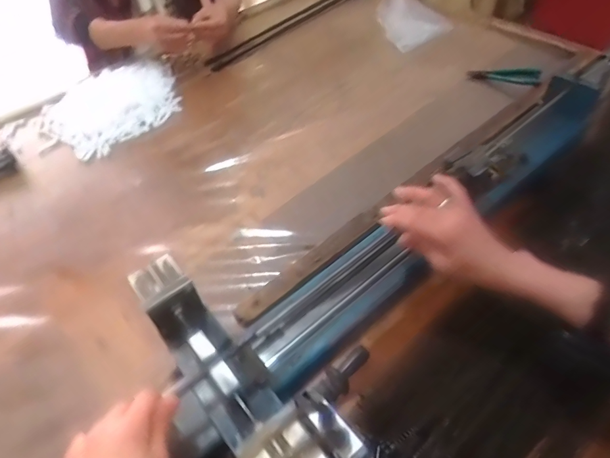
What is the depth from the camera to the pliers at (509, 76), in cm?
84.0
